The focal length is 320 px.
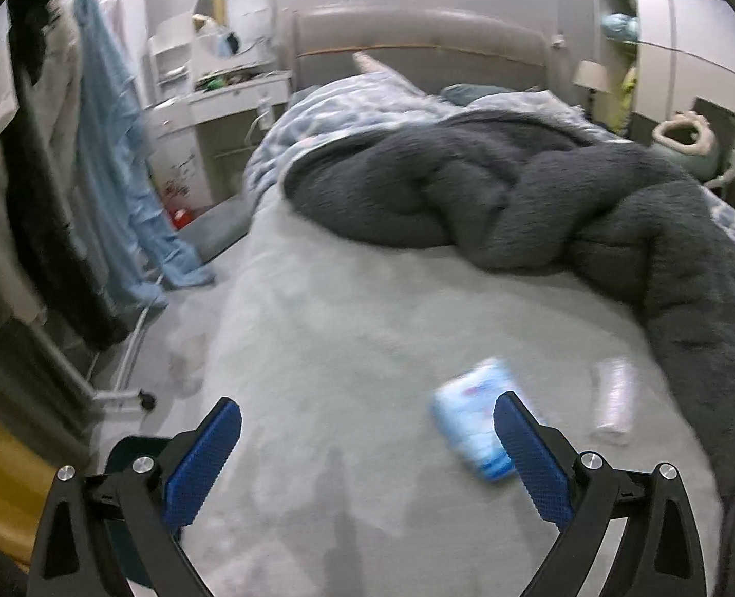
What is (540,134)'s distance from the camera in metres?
0.359

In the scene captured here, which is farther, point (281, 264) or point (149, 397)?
point (149, 397)

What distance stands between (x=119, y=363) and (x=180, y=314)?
0.284 metres

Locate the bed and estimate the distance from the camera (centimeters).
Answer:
(347,350), 24.6 centimeters

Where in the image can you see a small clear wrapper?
(614,396)

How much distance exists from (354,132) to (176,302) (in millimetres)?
952

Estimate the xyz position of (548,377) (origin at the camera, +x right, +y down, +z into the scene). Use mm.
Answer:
(140, 60, 210)

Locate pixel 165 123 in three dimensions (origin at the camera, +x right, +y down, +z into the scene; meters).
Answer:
(-0.954, -0.838, 1.096)

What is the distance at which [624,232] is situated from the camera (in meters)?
0.209

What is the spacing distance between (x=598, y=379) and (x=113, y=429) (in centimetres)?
103.2

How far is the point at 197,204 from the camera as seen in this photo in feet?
4.636

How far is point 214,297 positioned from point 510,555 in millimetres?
1091

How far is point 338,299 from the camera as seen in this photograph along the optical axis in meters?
0.294

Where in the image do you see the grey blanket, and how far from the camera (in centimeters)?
(496,196), 30.4 centimeters

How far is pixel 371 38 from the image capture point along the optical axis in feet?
3.799

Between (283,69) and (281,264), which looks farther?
(283,69)

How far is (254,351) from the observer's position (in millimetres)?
259

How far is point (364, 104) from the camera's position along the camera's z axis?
73.9 cm

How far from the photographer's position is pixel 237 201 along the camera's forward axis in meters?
1.397

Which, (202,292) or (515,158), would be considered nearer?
(515,158)
